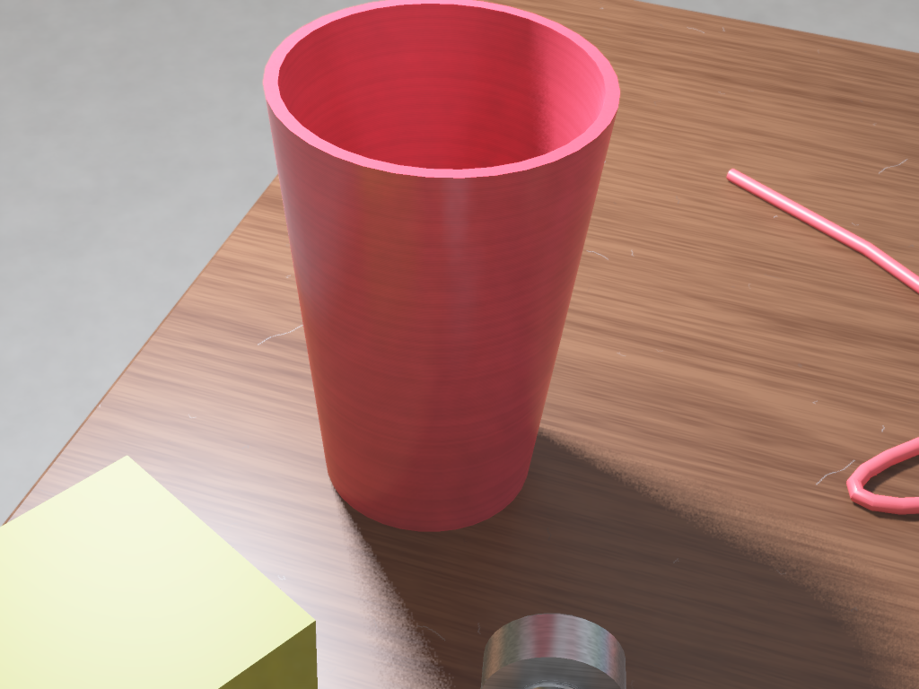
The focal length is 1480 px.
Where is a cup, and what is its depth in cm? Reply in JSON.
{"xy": [435, 249], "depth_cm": 29.8}
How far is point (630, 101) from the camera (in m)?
0.53
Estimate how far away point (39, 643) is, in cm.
26.1
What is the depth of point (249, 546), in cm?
35.8
